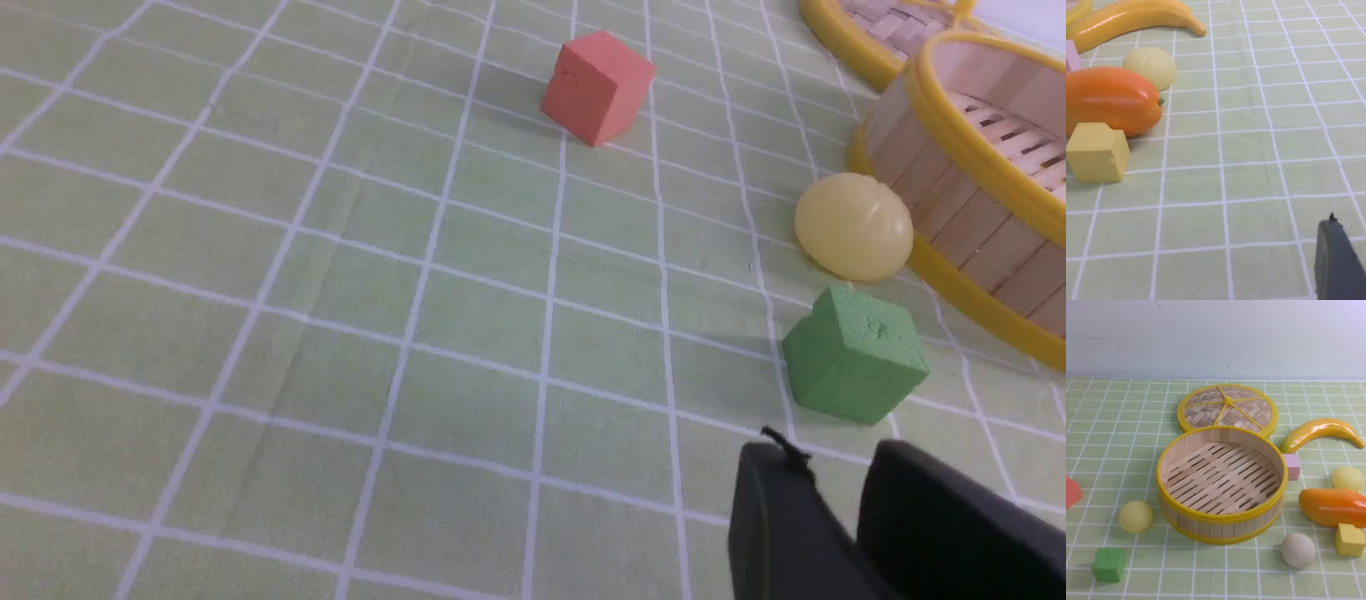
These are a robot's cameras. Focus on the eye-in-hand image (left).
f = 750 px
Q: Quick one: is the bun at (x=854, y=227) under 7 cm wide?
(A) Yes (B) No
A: A
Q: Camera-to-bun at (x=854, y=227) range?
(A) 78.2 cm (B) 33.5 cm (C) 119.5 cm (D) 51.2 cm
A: B
